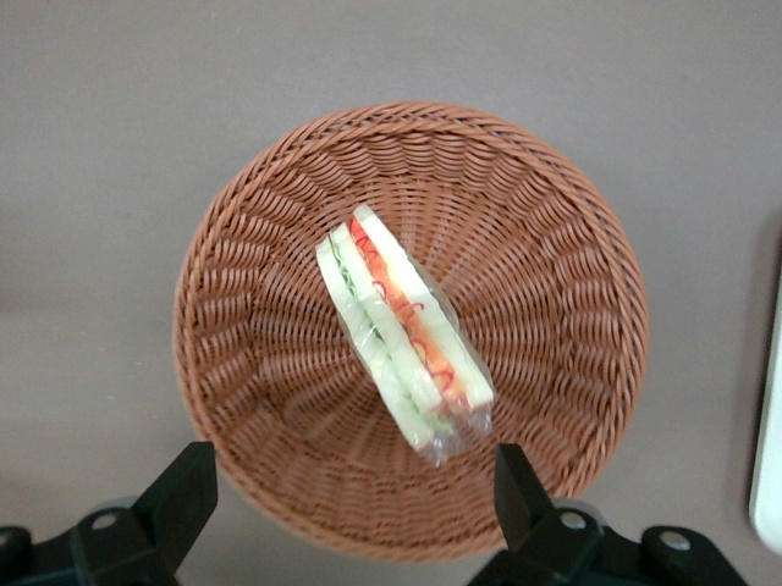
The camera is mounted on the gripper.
Please state the horizontal and vertical adjustment that aligns the gripper's axis with the basket seen at (562, 244). (in mm)
Shift 121 millimetres to the right and 63 millimetres up.
What's the sideways correction so the jaws line up with the sandwich seen at (403, 336), in mm?
From here, 17 millimetres to the right.
Measured only along the gripper's pointing direction, how far away from the fingertips is the basket seen at (562, 244), in mm?
152 millimetres more.
depth from camera for the sandwich seen at (403, 336)
(in mm)
About 241 millimetres from the camera.
In this wrist-cam shot, should you move up or down to point straight at the sandwich seen at (403, 336)?
Up, in the image.
